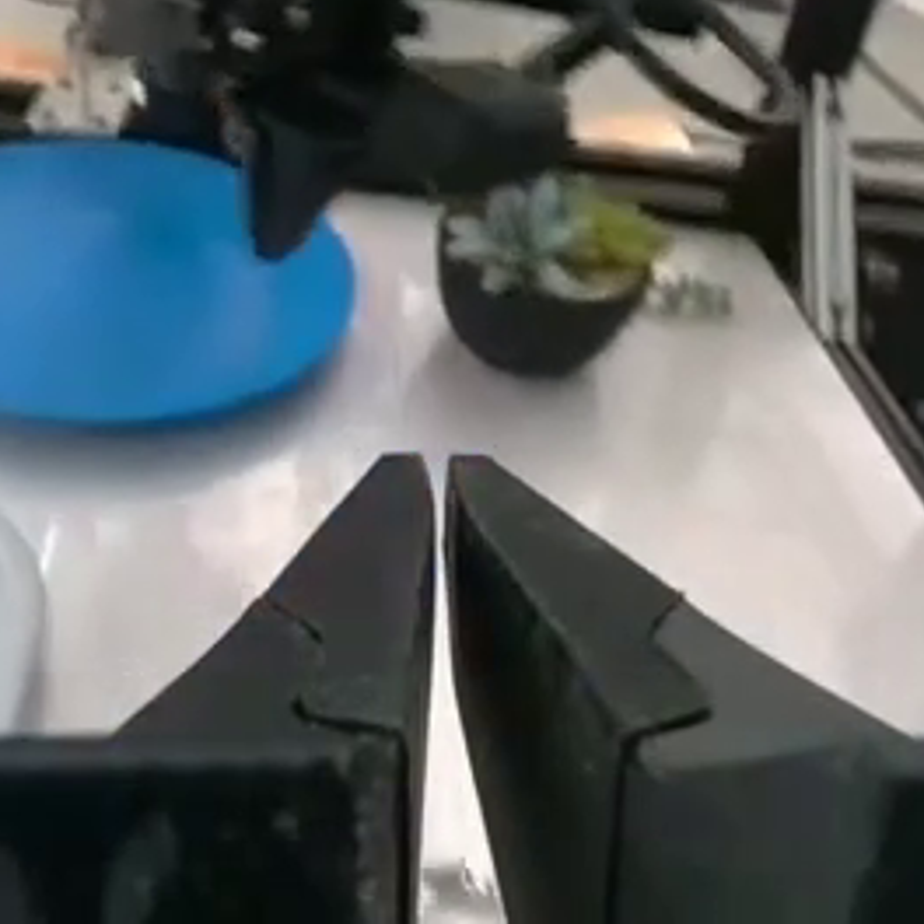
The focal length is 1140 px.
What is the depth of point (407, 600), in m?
0.07
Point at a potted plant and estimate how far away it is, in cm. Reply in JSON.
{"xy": [547, 253], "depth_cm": 49.9}
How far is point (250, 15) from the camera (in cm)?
34.0
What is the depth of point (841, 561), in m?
0.47
